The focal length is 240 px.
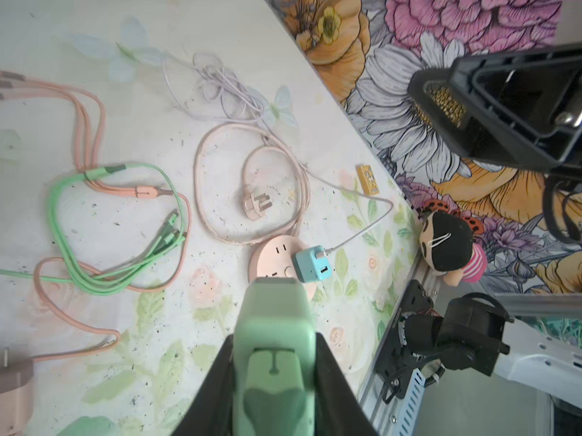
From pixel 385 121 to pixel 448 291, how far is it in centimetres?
39.6

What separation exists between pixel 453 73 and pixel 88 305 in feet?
1.199

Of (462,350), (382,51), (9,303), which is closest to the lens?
(9,303)

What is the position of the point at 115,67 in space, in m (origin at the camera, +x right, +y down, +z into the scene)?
(-0.242, -0.193, 0.313)

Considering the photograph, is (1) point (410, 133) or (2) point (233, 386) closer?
(2) point (233, 386)

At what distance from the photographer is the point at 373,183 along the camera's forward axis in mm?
524

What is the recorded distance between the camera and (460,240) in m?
0.509

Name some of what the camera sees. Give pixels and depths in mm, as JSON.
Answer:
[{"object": "pale green plug", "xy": [274, 340], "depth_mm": 76}, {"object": "teal cube adapter", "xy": [311, 264], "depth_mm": 323}]

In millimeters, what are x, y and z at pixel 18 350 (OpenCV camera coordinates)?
(-252, 115, 212)

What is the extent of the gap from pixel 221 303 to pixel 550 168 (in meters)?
0.326

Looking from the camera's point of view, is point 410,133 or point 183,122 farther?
point 410,133

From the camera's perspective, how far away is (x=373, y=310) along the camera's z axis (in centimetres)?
45.7

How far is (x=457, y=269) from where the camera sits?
53.4cm

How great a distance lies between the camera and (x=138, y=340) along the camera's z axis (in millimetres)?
262

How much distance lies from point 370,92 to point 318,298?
45.7cm

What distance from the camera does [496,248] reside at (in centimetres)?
62.7

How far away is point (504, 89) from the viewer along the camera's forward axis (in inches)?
6.64

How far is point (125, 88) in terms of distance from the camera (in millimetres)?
315
